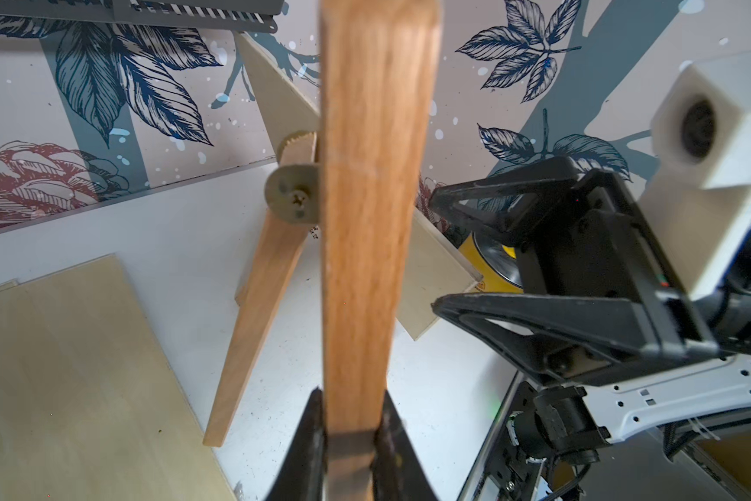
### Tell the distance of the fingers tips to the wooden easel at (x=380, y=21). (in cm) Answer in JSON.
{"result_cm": 9.6}

